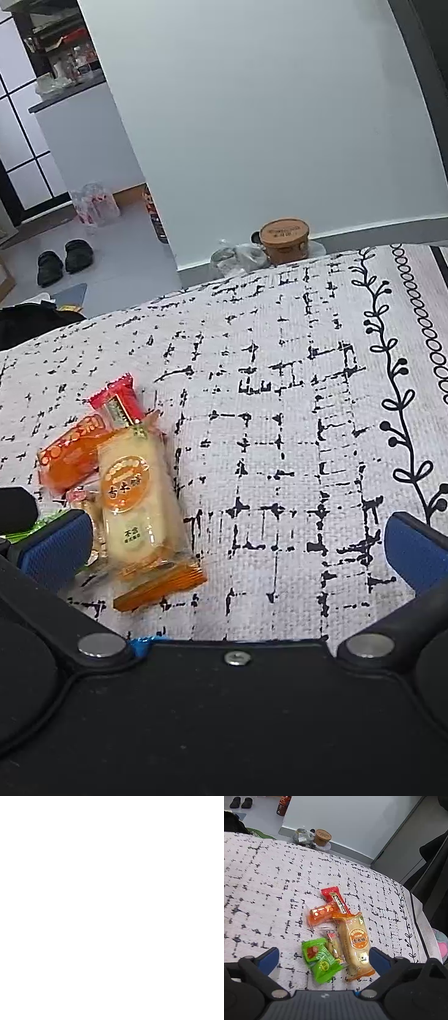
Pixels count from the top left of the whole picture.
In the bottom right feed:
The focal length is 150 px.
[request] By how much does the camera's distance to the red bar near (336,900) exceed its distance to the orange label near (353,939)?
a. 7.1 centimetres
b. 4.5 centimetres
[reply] b.
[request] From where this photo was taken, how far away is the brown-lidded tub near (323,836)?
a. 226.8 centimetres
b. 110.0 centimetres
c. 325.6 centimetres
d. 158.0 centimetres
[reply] b.
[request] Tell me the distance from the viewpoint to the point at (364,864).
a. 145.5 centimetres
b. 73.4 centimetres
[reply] a.
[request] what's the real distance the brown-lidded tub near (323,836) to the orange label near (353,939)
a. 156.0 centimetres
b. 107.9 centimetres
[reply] b.
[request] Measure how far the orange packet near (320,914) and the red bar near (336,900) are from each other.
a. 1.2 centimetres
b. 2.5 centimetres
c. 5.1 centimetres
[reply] c.
